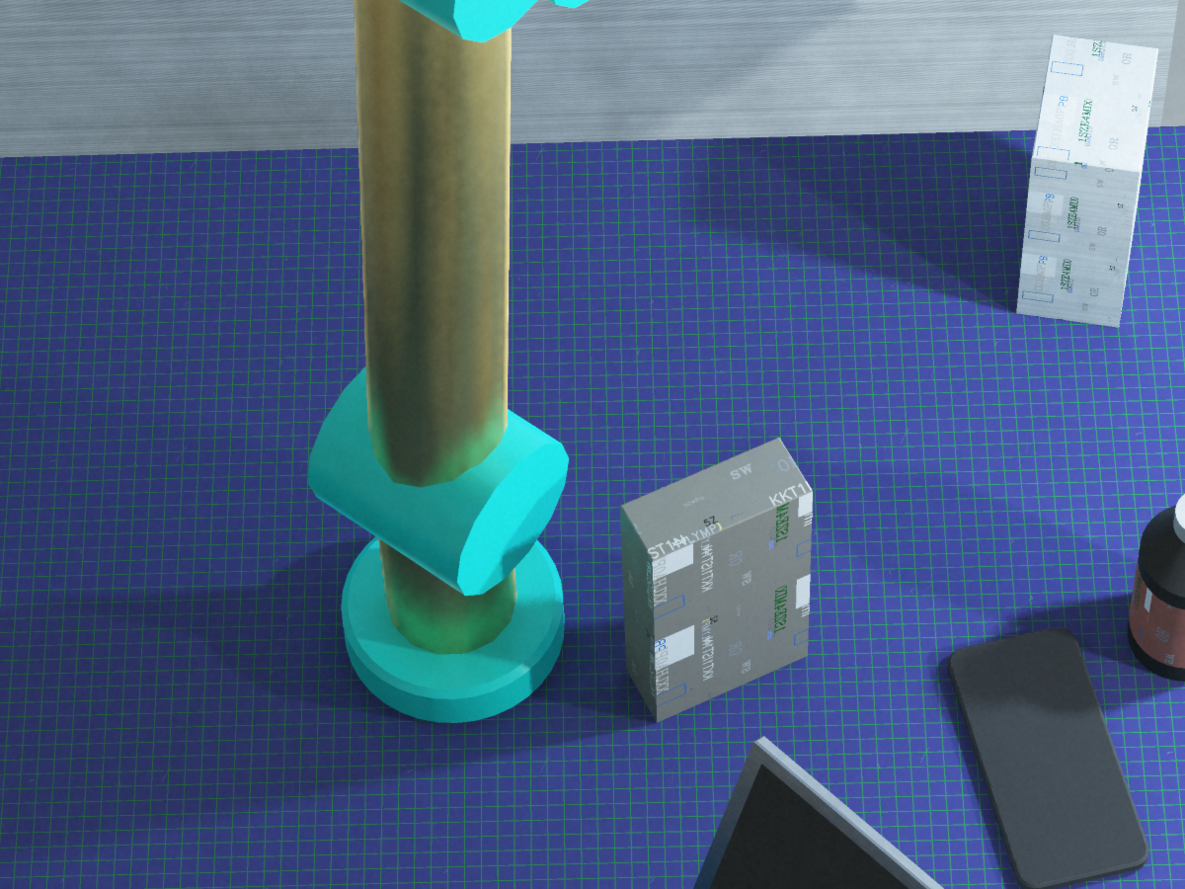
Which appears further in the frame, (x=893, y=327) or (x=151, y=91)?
(x=151, y=91)

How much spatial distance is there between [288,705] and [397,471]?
225 millimetres

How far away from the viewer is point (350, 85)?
10.012 ft

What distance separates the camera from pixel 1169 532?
7.720ft

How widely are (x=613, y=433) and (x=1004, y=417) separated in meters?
0.228

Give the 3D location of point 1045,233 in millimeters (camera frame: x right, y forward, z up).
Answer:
(261, 2494, 121)

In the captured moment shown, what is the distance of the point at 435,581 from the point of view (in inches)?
92.32

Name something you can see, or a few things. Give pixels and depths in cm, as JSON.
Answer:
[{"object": "box", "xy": [1085, 180], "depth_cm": 244.5}]

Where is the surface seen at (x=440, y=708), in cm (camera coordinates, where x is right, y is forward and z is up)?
(-8.4, 241.0, -14.7)

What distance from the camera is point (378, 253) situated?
6.993 ft

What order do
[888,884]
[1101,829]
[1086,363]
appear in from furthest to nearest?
1. [1086,363]
2. [1101,829]
3. [888,884]

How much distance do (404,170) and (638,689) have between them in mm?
471

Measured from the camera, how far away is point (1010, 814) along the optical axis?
2378 millimetres

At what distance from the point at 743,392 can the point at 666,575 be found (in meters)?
0.271

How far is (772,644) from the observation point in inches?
95.03

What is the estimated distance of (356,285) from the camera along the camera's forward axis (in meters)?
2.591

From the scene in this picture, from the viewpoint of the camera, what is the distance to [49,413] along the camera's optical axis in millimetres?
2547

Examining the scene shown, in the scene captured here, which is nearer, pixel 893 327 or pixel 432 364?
pixel 432 364
